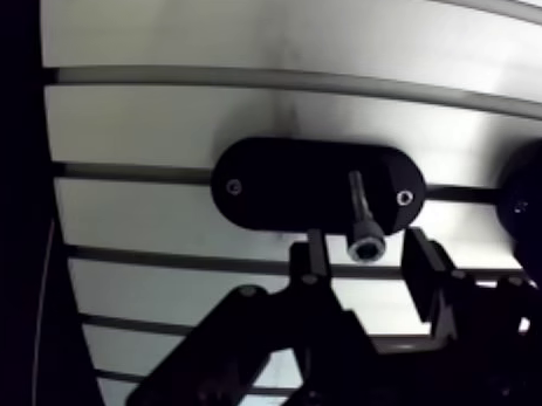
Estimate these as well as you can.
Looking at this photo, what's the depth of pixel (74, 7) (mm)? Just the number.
186
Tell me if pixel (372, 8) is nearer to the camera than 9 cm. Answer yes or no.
no
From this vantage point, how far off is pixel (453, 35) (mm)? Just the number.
188
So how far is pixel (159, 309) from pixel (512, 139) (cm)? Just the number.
21.9
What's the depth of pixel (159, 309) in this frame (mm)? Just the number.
255
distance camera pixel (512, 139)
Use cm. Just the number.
20.9
